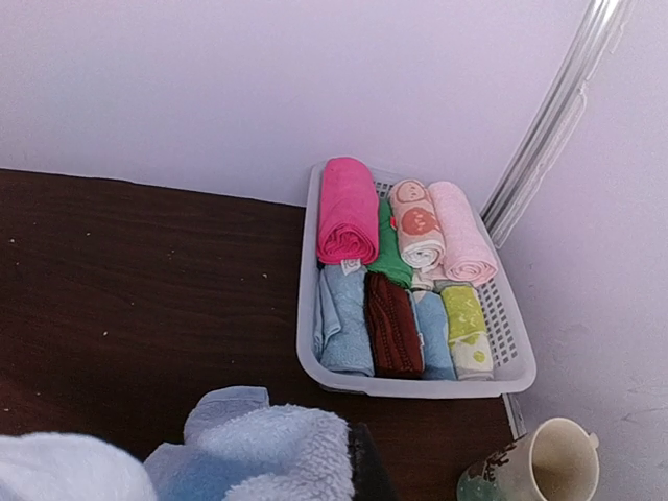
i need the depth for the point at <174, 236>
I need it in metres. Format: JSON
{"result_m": 0.479}
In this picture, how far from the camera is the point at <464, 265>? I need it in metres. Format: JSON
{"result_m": 0.428}
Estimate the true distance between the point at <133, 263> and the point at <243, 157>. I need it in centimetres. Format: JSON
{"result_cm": 23.1}
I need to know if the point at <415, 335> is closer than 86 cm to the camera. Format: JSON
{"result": true}
